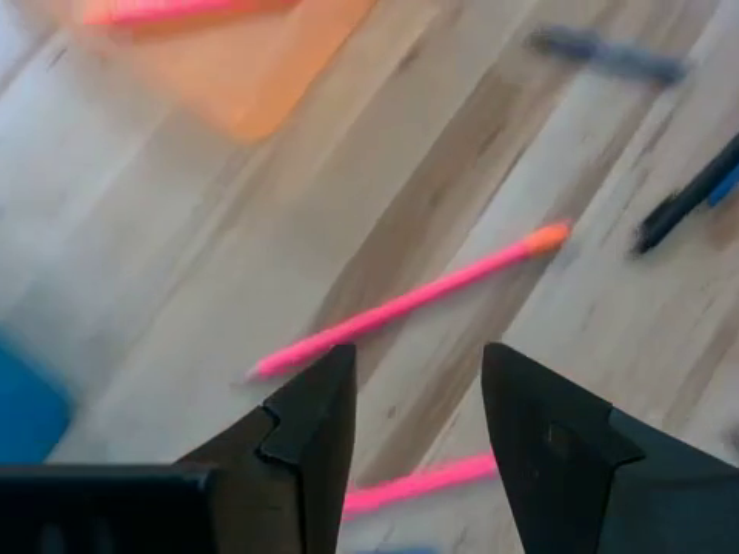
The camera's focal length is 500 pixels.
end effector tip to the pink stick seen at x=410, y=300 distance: 15.3 cm
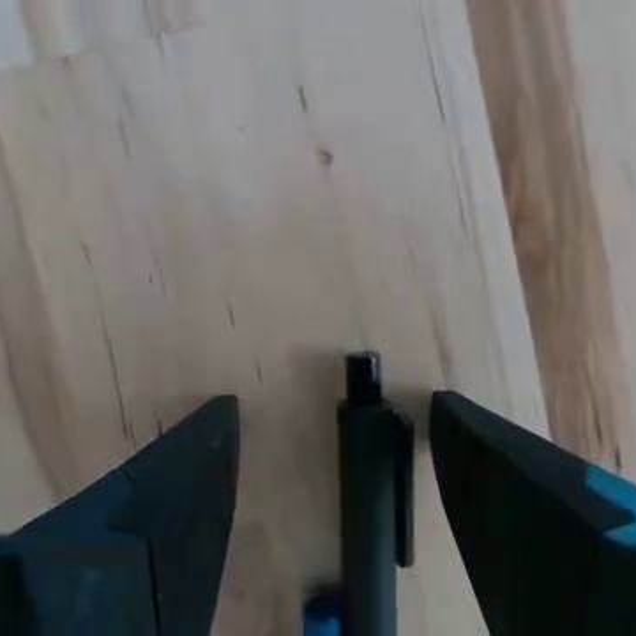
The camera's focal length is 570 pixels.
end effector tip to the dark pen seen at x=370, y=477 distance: 2.0 cm
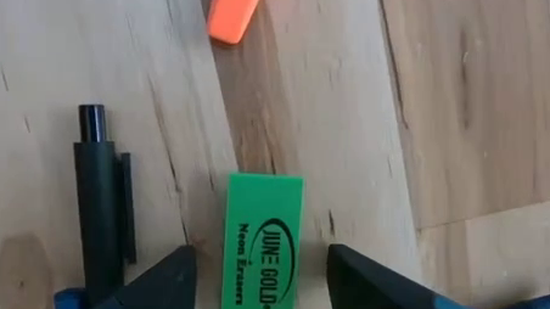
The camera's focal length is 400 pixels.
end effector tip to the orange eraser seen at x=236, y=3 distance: 6.5 cm
